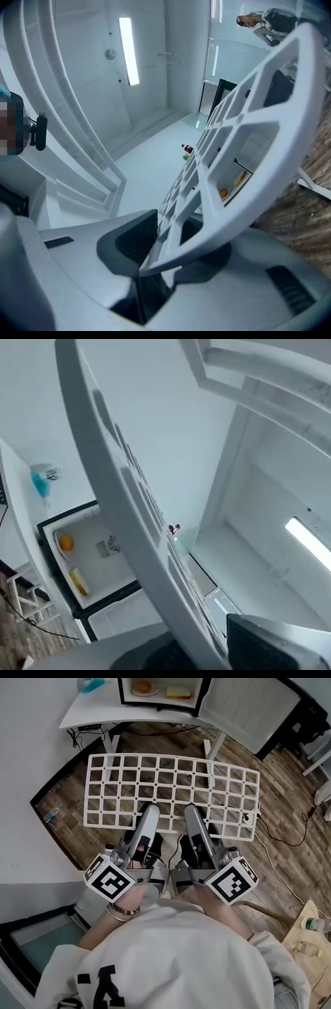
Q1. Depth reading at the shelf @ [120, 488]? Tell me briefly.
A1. 0.05 meters, roughly.

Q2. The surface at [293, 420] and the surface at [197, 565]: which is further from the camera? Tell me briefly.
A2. It's the surface at [197, 565].

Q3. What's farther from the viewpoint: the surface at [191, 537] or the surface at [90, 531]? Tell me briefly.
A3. The surface at [191, 537] is further.

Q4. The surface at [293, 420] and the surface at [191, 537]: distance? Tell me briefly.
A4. Best guess: 2.35 meters.

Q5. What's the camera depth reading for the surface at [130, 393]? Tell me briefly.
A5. I'd estimate 1.03 meters.

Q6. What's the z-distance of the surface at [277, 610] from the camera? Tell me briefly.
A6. Approximately 2.07 meters.

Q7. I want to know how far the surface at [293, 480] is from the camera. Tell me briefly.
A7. The surface at [293, 480] sits about 1.80 meters away.

